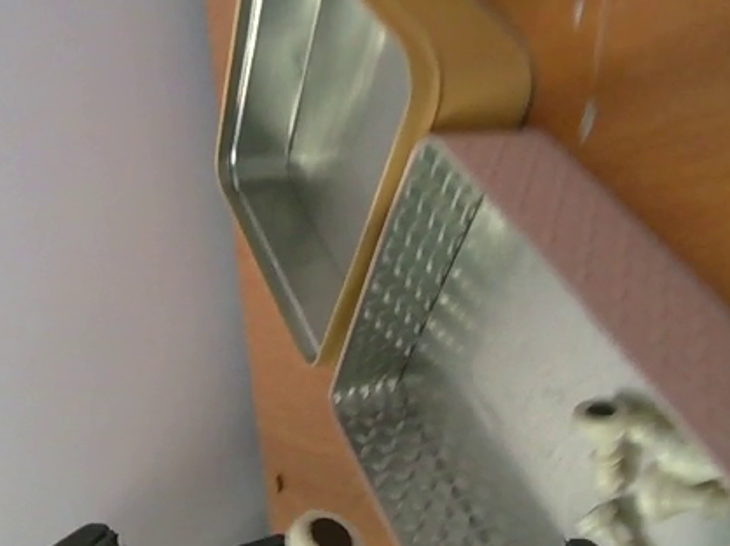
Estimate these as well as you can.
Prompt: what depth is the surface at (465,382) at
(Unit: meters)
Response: approx. 0.335 meters

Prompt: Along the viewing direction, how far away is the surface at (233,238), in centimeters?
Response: approx. 68.4 centimeters

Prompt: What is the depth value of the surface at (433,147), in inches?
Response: approx. 10.3 inches

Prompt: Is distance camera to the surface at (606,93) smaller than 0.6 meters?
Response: yes

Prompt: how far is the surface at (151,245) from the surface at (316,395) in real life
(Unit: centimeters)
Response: approx. 25.3 centimeters

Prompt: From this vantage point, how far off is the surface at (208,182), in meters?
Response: approx. 0.675 meters

